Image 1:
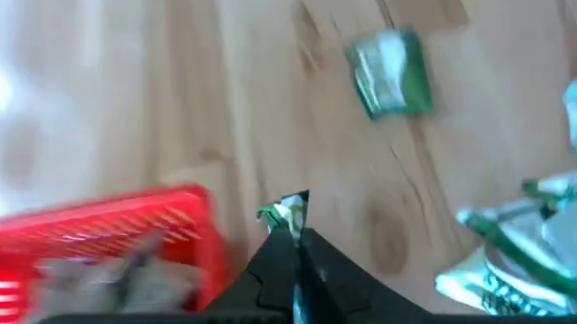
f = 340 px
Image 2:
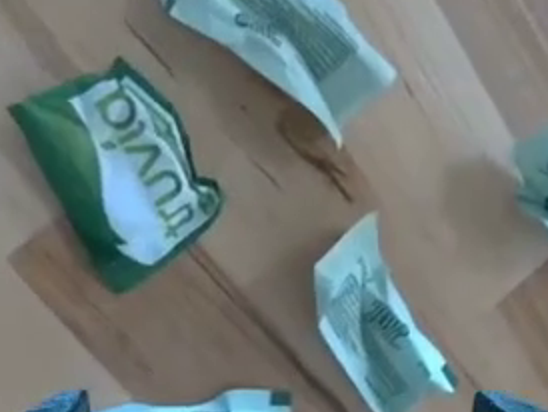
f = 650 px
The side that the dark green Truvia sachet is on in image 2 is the left.
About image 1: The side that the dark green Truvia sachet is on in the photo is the right.
